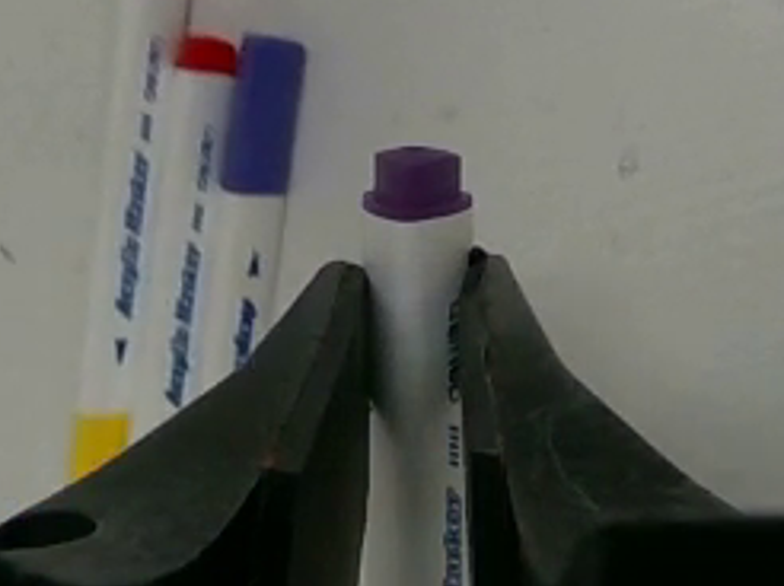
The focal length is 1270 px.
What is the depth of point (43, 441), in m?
0.265
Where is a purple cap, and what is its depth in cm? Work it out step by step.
Pixel: (419, 179)
Edges: (374, 184), (460, 184)
Size in the image = 460 - 374 = 86 px
True size ≈ 1.0 cm
Depth = focal length × true size / size in the image = 1270 × 1.0 / 86 = 14.8 cm
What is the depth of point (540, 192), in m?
0.231
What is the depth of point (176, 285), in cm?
25.0
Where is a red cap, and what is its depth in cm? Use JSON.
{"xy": [208, 52], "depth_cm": 24.7}
